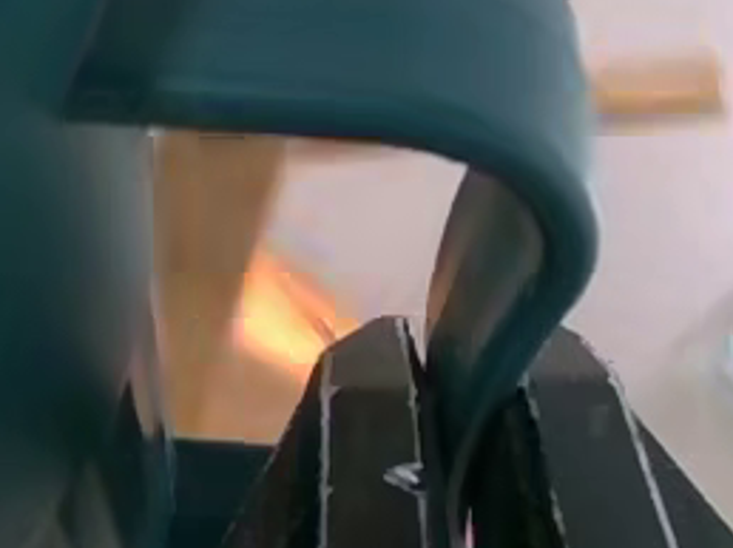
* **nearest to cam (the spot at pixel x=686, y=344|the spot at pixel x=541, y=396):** The spot at pixel x=541, y=396
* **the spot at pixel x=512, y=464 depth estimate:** 73 mm
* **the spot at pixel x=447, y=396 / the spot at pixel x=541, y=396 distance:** 7 mm
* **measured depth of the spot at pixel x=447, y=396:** 80 mm
